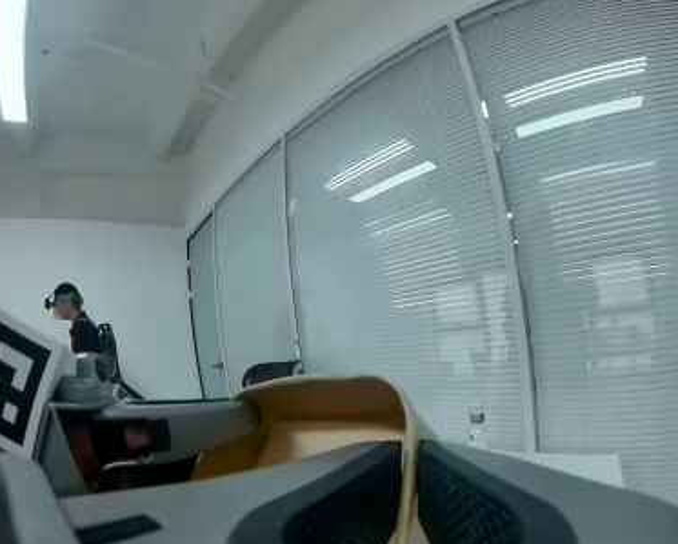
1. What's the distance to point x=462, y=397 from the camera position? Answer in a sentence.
Point x=462, y=397 sits 75.8 cm from the camera.
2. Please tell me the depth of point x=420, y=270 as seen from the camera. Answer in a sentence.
By my estimate, point x=420, y=270 is 90.6 cm from the camera.
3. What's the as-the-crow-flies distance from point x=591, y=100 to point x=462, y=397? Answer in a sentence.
Measured point to point, point x=591, y=100 and point x=462, y=397 are 100.4 cm apart.
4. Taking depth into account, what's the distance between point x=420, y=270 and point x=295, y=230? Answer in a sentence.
Between point x=420, y=270 and point x=295, y=230, the distance is 77.0 cm.
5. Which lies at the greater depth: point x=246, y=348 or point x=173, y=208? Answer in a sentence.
Between point x=246, y=348 and point x=173, y=208, the greater distance from the camera belongs to point x=173, y=208.
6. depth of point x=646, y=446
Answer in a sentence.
Point x=646, y=446 lies at roughly 32.4 cm from the camera.
